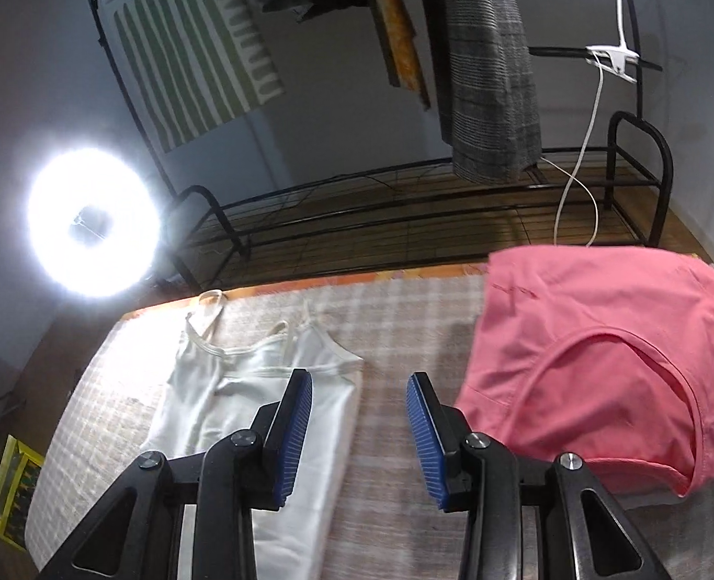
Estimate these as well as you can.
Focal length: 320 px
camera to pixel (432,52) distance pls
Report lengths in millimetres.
491
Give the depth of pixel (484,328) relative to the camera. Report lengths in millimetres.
218
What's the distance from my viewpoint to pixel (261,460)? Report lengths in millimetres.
71
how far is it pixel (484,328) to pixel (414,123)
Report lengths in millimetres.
1205
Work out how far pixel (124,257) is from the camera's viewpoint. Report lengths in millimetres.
518
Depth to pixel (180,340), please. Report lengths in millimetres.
419
